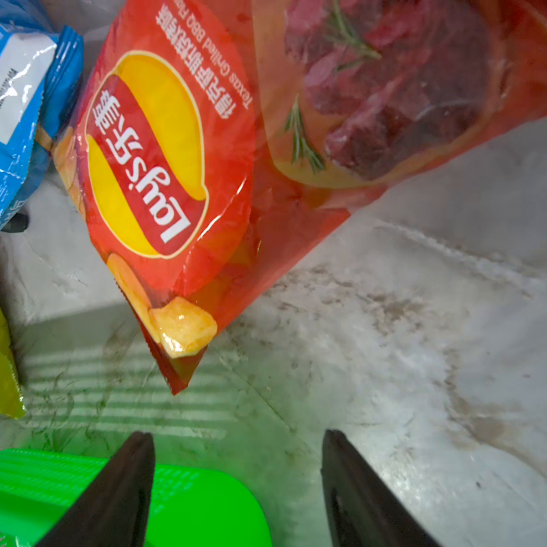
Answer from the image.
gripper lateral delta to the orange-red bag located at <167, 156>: Left by 29 millimetres.
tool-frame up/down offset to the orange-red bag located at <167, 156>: Up by 72 millimetres.
